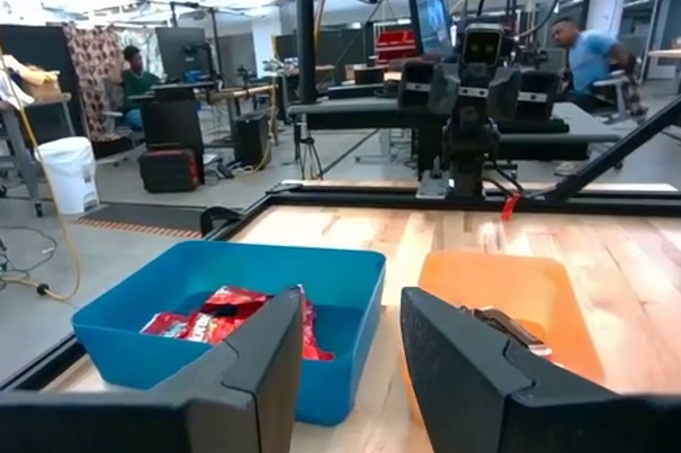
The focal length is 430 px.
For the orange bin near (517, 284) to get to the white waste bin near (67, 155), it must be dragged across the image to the left.
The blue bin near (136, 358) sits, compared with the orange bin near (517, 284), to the left in the photo.
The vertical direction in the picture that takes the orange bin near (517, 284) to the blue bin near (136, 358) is down.
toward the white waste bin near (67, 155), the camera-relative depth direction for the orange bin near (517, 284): farther
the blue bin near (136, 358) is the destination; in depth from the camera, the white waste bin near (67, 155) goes closer
